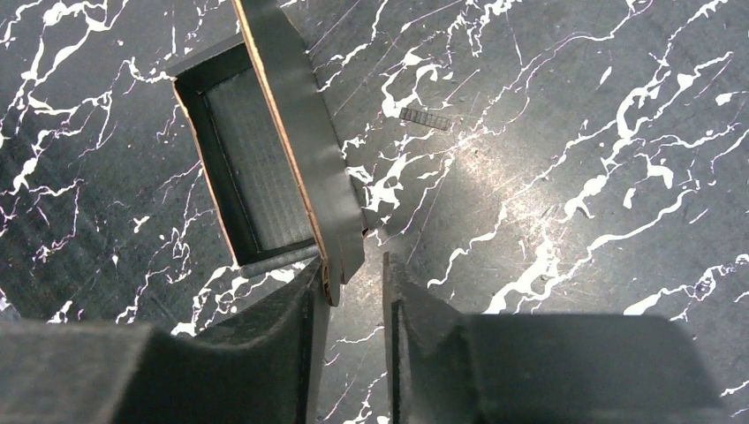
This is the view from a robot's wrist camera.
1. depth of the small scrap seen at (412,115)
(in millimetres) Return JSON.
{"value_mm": 229}
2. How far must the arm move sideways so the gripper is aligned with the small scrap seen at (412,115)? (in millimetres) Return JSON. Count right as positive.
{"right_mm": 31}
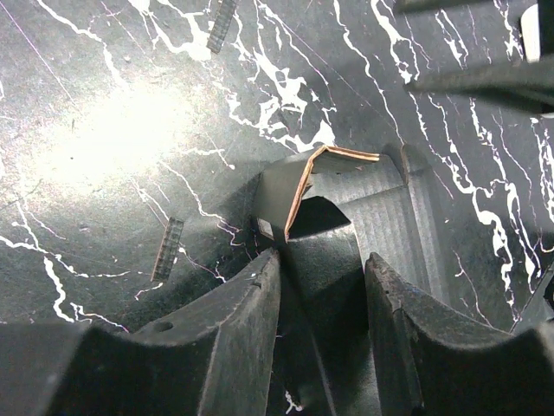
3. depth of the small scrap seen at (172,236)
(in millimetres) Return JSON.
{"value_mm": 173}
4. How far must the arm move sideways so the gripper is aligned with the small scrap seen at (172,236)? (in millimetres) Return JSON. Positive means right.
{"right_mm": -69}
